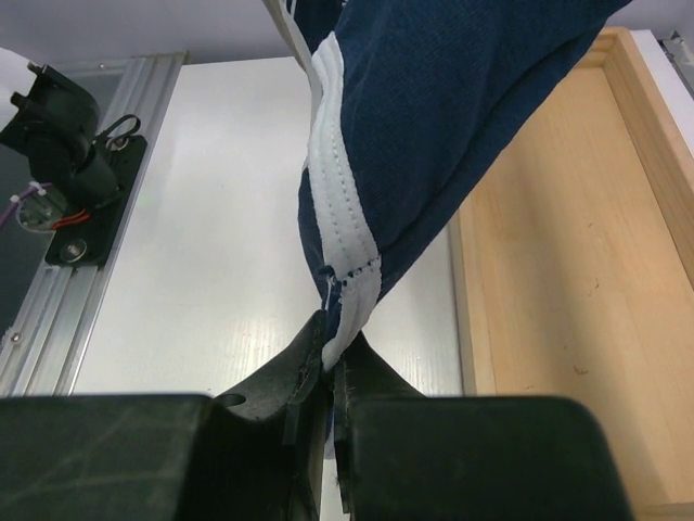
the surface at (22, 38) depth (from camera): 25.6 inches.
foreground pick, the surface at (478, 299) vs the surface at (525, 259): The surface at (478, 299).
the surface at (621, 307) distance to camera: 15.5 inches.
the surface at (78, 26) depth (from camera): 24.9 inches.
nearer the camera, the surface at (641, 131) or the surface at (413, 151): The surface at (413, 151).
